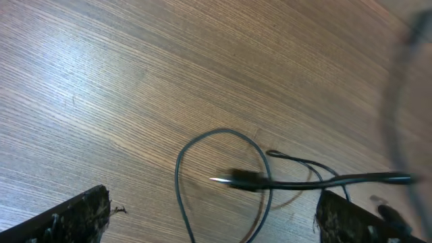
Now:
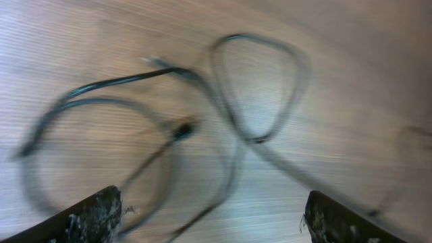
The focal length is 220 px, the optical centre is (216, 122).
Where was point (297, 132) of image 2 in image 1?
hidden
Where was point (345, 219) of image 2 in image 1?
on the gripper
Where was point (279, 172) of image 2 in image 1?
out of view
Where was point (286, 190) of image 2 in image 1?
out of view
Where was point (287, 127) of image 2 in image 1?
hidden
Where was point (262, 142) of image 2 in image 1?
hidden
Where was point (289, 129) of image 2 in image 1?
hidden
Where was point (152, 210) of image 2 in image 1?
out of view
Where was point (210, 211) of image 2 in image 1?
out of view
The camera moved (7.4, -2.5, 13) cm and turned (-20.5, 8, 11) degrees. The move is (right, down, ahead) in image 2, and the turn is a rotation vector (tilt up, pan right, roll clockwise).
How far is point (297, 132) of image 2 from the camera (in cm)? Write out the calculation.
Same point in image 1: hidden, so can't triangulate
Depth by eye ≈ 26.4 cm
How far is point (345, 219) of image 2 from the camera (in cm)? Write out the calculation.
Same point in image 1: it moves with the camera, so can't triangulate
Depth by eye ≈ 6.9 cm
